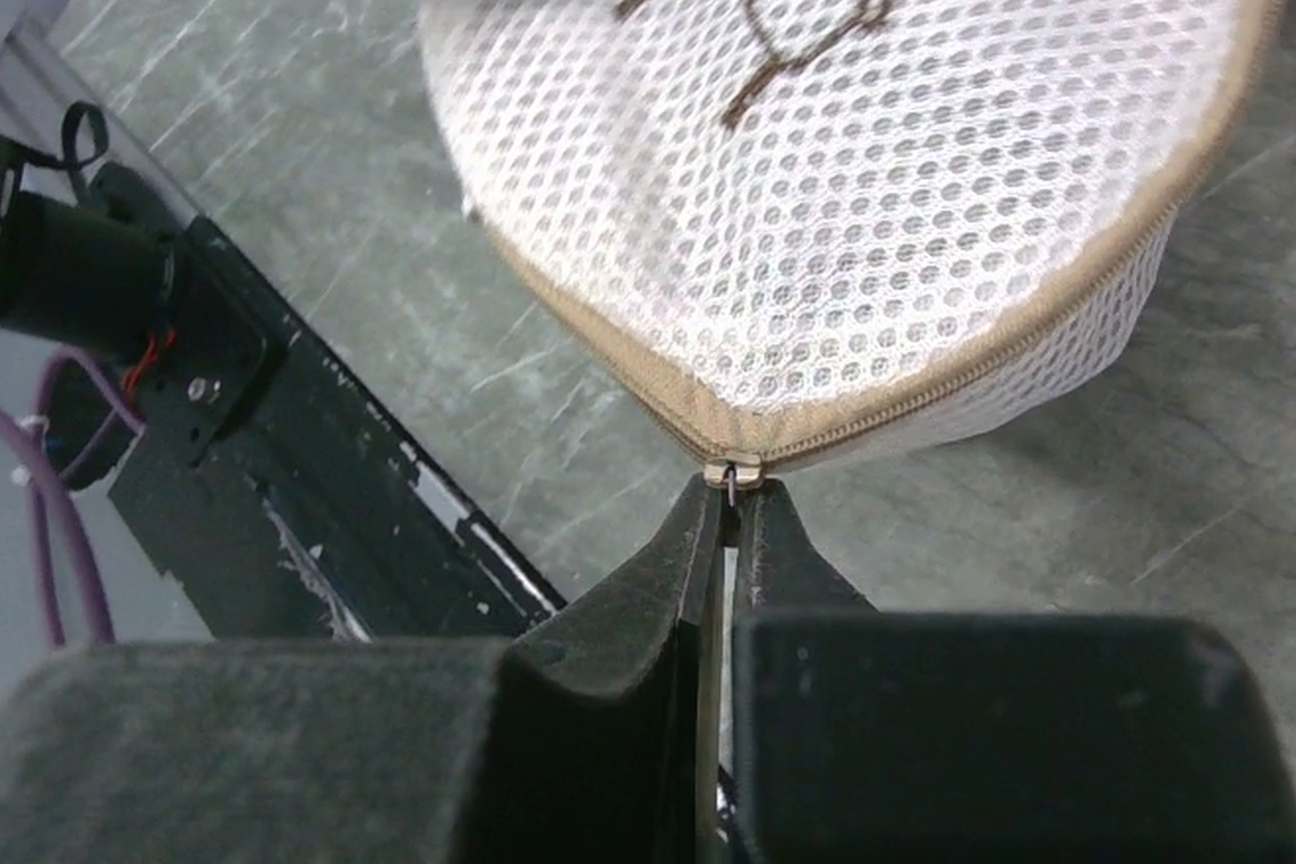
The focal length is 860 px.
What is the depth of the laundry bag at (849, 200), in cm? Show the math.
Real span ≈ 12.1 cm
Endpoints: (467, 200), (1184, 200)
Apparent span = 1184 - 467 = 717 px
Distance = focal length × real span / apparent span = 860 × 12.1 / 717 = 14.5 cm
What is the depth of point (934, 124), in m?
0.140
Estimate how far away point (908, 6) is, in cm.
14.8
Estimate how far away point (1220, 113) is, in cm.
12.8
